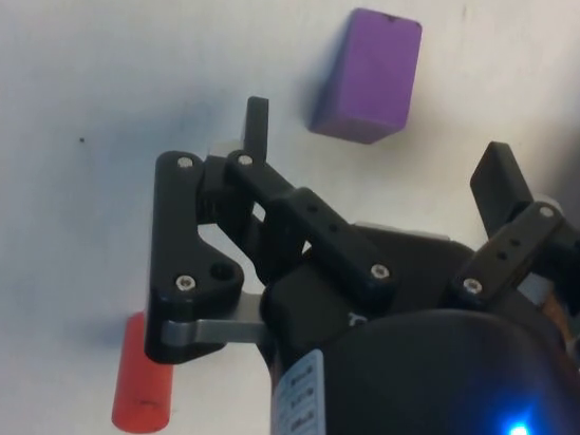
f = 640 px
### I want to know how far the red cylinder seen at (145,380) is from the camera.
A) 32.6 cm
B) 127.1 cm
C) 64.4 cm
A

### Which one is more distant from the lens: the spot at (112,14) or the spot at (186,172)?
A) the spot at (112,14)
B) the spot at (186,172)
A

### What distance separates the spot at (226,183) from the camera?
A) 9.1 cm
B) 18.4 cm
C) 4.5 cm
B

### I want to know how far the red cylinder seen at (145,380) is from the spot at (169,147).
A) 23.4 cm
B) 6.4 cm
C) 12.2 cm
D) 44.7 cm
C

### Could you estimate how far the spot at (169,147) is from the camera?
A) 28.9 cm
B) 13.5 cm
A

